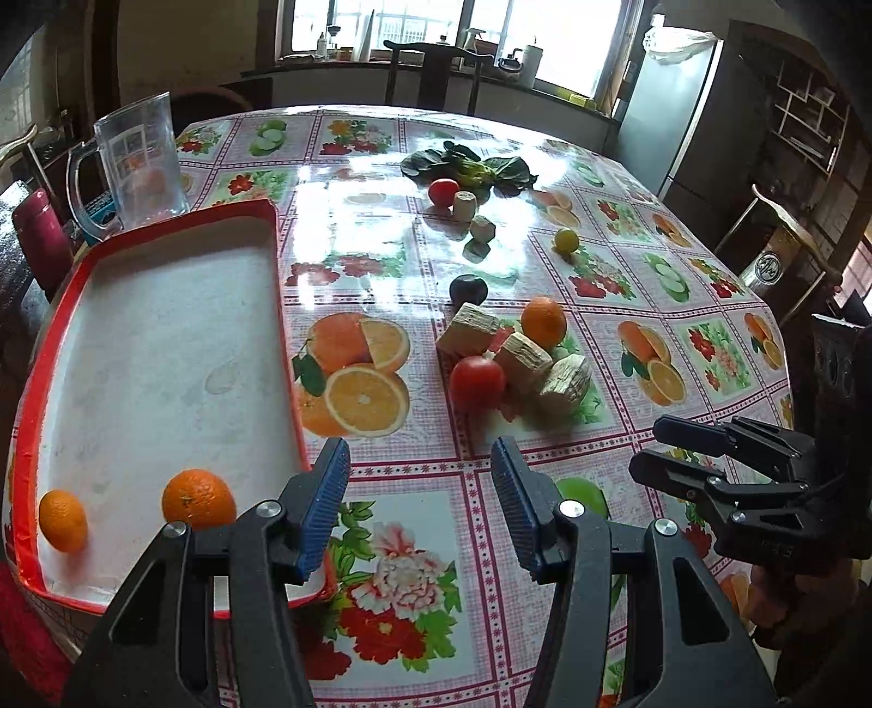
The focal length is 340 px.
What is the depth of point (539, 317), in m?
0.21
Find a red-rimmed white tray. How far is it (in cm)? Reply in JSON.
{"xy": [162, 372], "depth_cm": 17.0}
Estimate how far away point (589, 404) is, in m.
0.20
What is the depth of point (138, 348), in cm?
17.5
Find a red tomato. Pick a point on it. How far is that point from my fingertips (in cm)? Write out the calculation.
Where the fingertips would meet: at (418, 444), depth ~ 13.1 cm
Red tomato: at (477, 384), depth ~ 17.4 cm
Forward = object depth - fingertip depth = 17.4 - 13.1 = 4.3 cm
Right of the fingertips ~ 3.0 cm
Down from the fingertips ~ -2.0 cm
Total distance = sqrt(forward**2 + right**2 + down**2) = sqrt(4.3**2 + 3.0**2 + (-2.0)**2) = 5.6 cm
